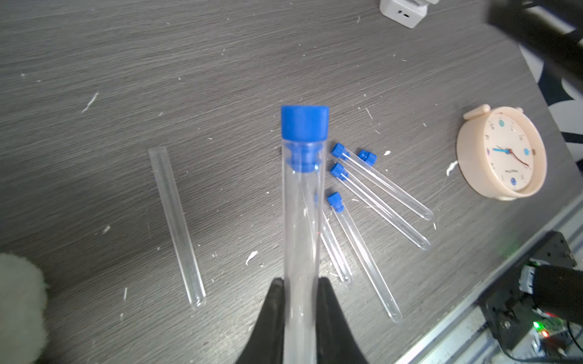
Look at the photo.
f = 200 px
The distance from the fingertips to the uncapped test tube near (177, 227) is 15.5 cm.
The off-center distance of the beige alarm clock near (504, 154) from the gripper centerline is 30.0 cm to the right.
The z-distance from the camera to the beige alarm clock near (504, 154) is 29.0 cm.
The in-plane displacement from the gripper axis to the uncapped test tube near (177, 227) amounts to 11.5 cm to the left and 4.4 cm down.
